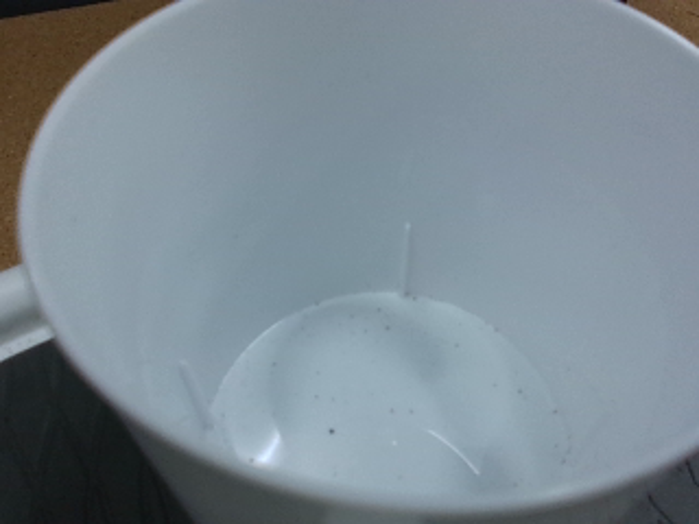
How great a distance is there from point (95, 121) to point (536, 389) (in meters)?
0.082

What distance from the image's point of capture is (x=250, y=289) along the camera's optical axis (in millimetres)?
114

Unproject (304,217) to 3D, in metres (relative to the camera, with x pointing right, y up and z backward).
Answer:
(-0.009, 0.007, -0.112)

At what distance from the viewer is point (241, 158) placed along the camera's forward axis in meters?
0.097

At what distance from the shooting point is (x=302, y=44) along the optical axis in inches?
3.53

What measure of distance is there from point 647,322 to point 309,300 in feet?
0.197

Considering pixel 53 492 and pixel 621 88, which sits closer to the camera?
pixel 621 88

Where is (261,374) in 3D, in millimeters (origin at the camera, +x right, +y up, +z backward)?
(-18, -20, -121)

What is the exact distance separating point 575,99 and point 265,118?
1.66 inches

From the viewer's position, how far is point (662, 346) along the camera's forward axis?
0.088 metres

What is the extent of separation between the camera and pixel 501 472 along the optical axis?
11.1 centimetres

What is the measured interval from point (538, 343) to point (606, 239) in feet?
0.090

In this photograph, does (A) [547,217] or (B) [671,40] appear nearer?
(B) [671,40]

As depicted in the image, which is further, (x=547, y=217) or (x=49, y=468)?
(x=49, y=468)

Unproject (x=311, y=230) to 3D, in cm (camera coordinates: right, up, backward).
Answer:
(-0.8, 0.5, -11.5)

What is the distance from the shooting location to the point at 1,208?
17.08 inches

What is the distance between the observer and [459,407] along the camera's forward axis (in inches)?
4.66

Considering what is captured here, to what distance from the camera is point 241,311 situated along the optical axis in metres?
0.115

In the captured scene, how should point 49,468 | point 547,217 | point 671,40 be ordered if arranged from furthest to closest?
point 49,468, point 547,217, point 671,40

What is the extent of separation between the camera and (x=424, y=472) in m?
0.113

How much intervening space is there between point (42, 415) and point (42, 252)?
82 mm

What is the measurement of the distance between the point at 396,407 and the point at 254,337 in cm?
2.9

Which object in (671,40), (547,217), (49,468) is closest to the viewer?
(671,40)
